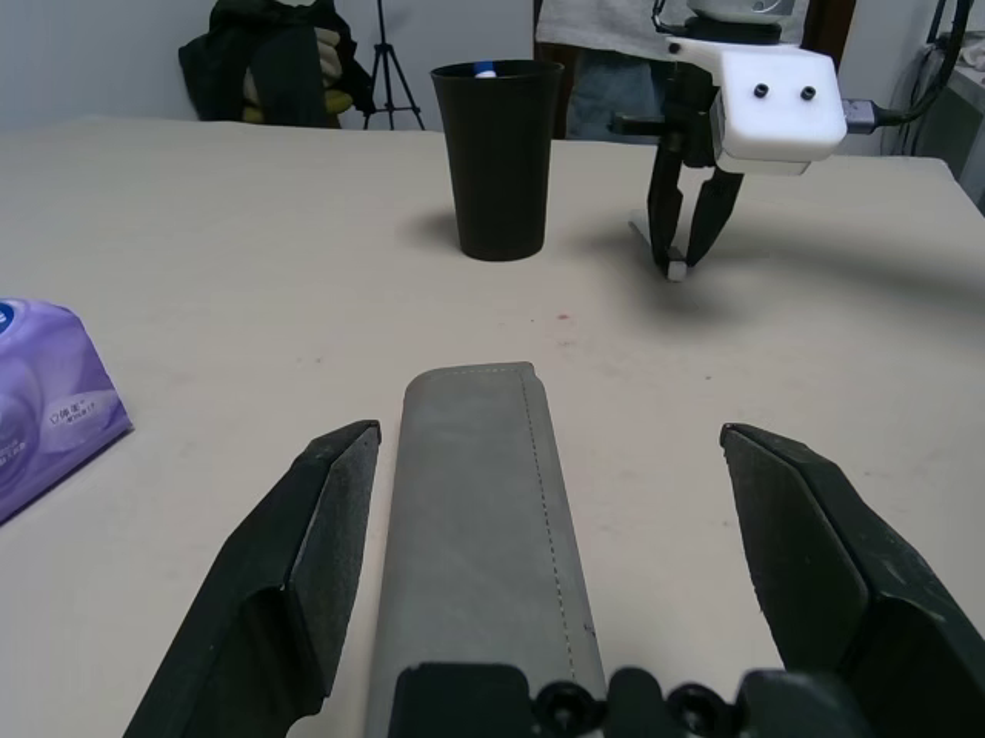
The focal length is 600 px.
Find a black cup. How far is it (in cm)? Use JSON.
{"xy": [497, 119], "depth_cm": 34.7}
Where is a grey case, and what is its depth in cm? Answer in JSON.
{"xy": [484, 583], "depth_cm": 16.3}
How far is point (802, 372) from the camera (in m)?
0.28
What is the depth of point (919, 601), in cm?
6.9
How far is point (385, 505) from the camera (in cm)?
22.1
